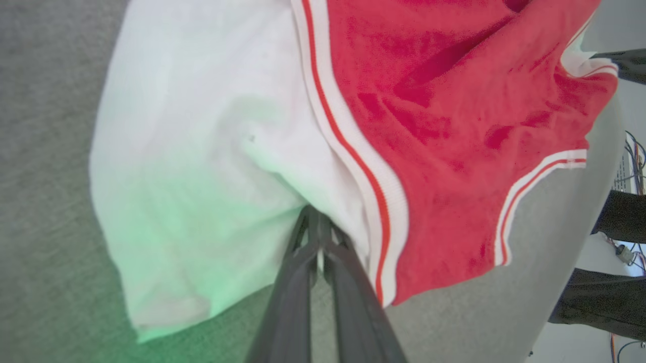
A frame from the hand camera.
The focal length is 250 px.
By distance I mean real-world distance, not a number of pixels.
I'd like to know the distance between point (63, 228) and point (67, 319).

3.3 centimetres

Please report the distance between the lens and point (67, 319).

It's about 8.5 centimetres away.

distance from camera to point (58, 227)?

Its depth is about 8.5 centimetres.

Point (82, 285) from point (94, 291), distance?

0.5 centimetres

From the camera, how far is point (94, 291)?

9.1 centimetres from the camera.

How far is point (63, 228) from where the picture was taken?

8.6 centimetres or so.

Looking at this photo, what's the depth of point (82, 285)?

Estimated at 9.0 centimetres.

